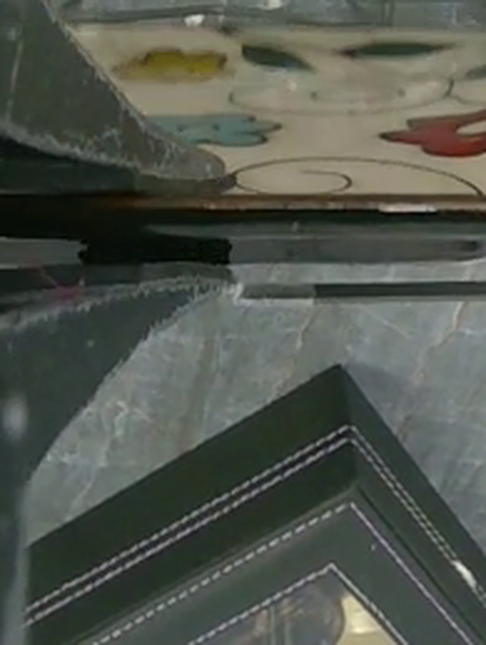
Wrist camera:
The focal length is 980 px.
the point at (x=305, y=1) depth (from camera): 33 centimetres
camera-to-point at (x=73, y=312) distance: 9 centimetres
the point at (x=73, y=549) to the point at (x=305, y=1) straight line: 24 centimetres
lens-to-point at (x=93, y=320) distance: 10 centimetres
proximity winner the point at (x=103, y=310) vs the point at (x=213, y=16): the point at (x=103, y=310)
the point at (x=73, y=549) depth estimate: 41 centimetres
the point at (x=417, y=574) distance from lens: 35 centimetres
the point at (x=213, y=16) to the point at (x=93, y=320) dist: 26 centimetres
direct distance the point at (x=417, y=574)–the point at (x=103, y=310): 28 centimetres
